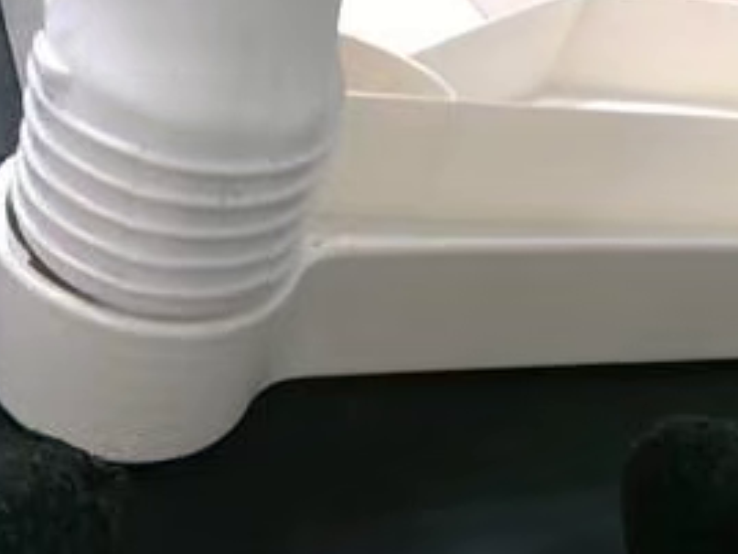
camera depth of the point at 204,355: 7.3 inches
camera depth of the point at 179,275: 6.8 inches
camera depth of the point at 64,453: 3.7 inches
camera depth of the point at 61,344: 7.1 inches
